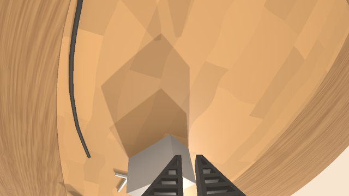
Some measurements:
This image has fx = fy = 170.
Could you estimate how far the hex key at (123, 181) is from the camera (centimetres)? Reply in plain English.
Along the camera's viewing axis, the hex key at (123, 181) is 21.8 centimetres out.
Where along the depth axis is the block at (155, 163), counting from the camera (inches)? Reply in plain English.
Relative to the camera, the block at (155, 163) sits at a depth of 6.3 inches.
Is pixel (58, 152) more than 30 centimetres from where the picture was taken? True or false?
False.
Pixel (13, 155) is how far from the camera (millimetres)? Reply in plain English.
The estimated depth of pixel (13, 155) from the camera is 181 millimetres.
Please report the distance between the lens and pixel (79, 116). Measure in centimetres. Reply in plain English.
Pixel (79, 116) appears at a camera distance of 15.1 centimetres.
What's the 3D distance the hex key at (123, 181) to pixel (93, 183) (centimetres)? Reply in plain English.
The vector from the hex key at (123, 181) to pixel (93, 183) has a length of 5.8 centimetres.
